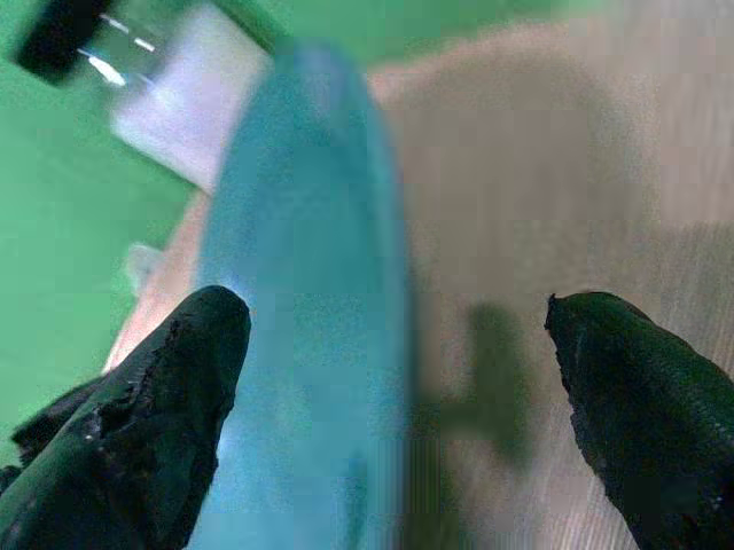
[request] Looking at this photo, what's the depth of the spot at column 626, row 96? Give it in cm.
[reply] It's about 17.8 cm away.
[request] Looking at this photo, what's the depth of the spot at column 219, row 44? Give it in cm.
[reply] It's about 28.6 cm away.
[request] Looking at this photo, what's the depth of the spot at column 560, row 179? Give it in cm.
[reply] It's about 17.9 cm away.
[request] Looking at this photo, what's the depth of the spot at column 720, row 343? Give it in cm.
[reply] It's about 12.8 cm away.
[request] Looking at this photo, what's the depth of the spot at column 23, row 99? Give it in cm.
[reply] It's about 32.4 cm away.
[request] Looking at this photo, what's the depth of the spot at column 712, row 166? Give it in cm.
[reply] It's about 14.8 cm away.
